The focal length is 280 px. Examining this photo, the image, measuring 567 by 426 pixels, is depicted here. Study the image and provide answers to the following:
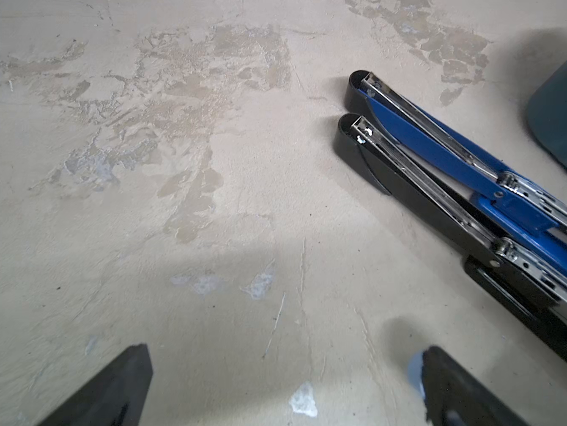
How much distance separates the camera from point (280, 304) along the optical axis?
196mm

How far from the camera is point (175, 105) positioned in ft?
0.79

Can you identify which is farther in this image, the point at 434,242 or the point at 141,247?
the point at 434,242

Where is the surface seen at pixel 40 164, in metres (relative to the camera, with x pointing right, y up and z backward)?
(-0.183, 0.034, -0.213)

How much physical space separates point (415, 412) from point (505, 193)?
0.16 metres

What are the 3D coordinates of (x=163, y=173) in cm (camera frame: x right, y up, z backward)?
(-9.3, 2.9, -21.9)

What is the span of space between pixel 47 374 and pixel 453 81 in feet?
1.29

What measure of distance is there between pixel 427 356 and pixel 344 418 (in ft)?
0.35

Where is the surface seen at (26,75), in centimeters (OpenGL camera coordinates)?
(-22.0, 11.0, -23.8)

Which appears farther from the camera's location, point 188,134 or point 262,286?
point 188,134

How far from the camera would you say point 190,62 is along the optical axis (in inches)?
10.21

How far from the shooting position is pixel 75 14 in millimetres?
266

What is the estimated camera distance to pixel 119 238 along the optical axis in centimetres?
20.0

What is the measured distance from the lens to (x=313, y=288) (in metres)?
0.20

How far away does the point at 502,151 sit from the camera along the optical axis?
25.9 centimetres

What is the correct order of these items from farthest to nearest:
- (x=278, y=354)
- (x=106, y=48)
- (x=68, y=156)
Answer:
(x=106, y=48) → (x=68, y=156) → (x=278, y=354)

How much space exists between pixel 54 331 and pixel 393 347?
0.21m

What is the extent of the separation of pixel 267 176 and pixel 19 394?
0.640 ft

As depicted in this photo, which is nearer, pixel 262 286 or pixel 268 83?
pixel 262 286

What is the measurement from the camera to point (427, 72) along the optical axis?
0.934 ft

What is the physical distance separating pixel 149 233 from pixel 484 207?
0.846ft

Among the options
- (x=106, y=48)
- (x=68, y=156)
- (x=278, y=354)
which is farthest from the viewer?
(x=106, y=48)

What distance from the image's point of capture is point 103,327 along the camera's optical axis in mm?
181
